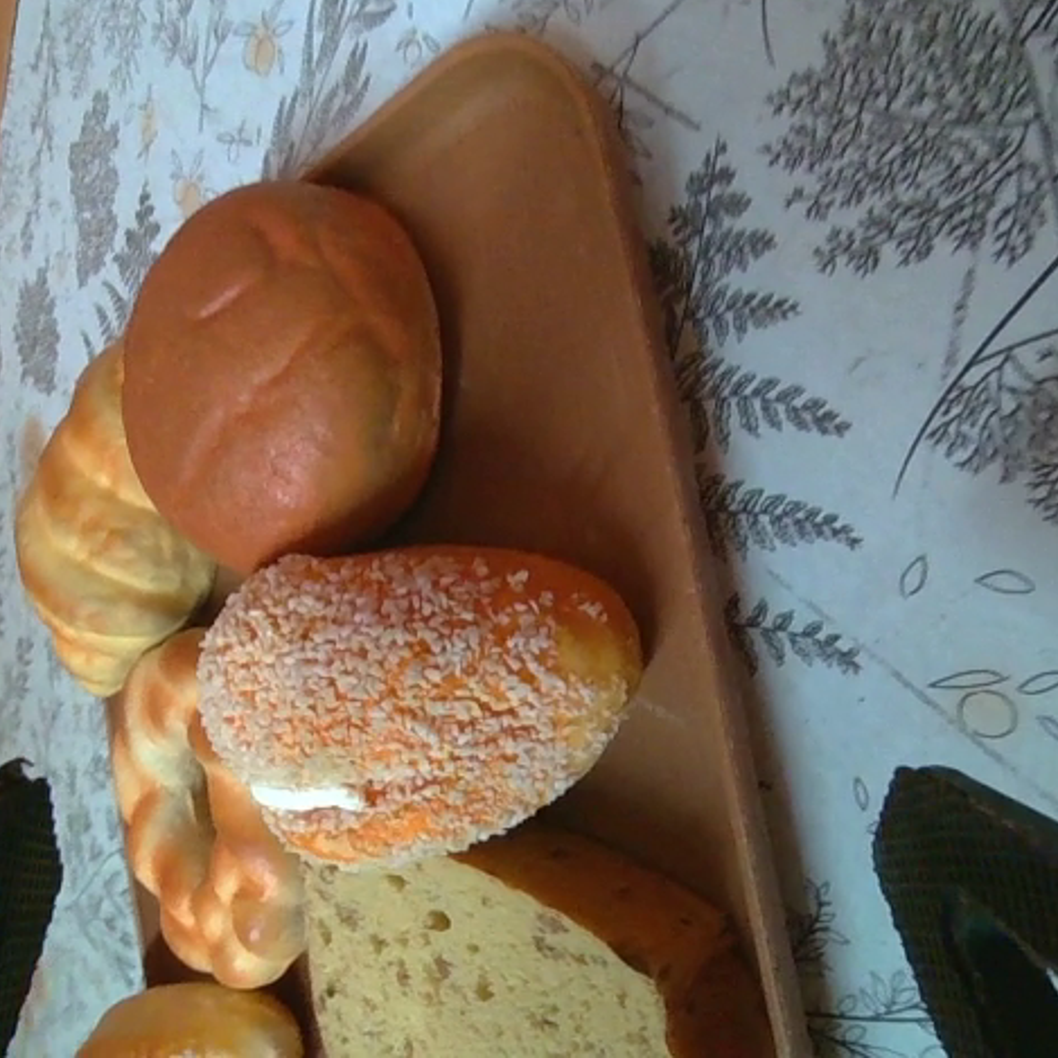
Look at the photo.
**Question:** To slide the croissant until it touches the round brown bun, which way, right or left, must the croissant be pushed as seen in the image?
**Answer:** right

**Question:** Tapping the sugared oval roll on its left side as the camera sees it: will that move the sugared oval roll away from the croissant?
**Answer:** yes

**Question:** If the gripper is at the image centre, which way, right or left, must it move in the image to reach the round brown bun?
**Answer:** left

**Question:** Stretching a string straight from the camera to each, which of the round brown bun or the croissant needs less string?
**Answer:** the round brown bun

